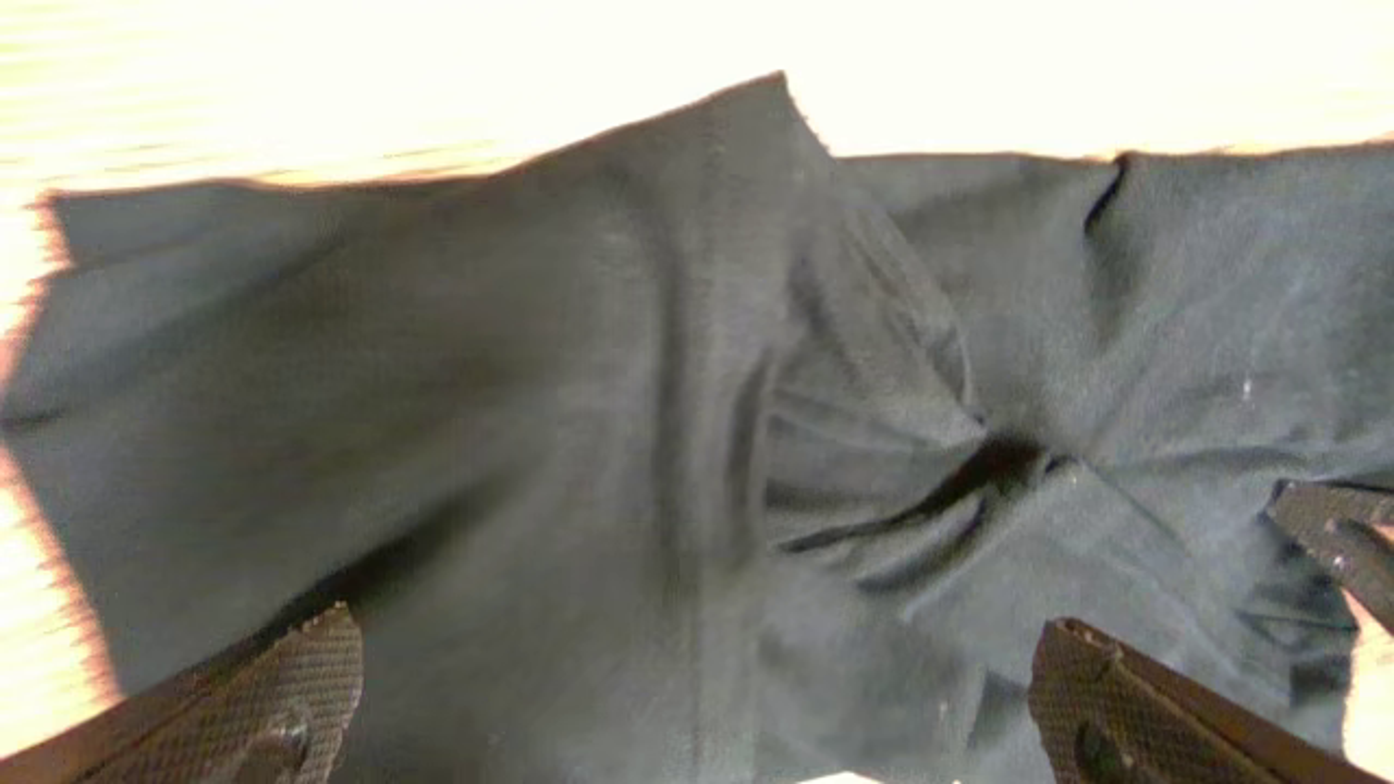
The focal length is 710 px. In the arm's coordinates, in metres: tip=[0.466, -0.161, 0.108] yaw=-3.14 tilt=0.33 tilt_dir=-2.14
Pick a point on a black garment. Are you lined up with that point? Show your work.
Black garment: pixel (713, 414)
Where the gripper would land: (626, 439)
Offset right in the picture ≈ 0.025 m
Offset up in the picture ≈ 0.007 m
Picture right, in the arm's axes = (cos(yaw), sin(yaw)) = (cos(-3.14), sin(-3.14)) = (-1.000, -0.002)
Picture up, in the arm's axes = (-sin(yaw), cos(yaw)) = (0.002, -1.000)
Move = offset right × picture right + offset up × picture up = 0.025 × (-1.000, -0.002) + 0.007 × (0.002, -1.000) = (-0.025, -0.007) m
Goal = tip + move = (0.466, -0.161) + (-0.025, -0.007) = (0.441, -0.168) m
Distance to move = √((-0.025)² + (-0.007)²) = 0.026 m
Lined up (within 0.02 m)? 0.026 ≥ 0.02, so no
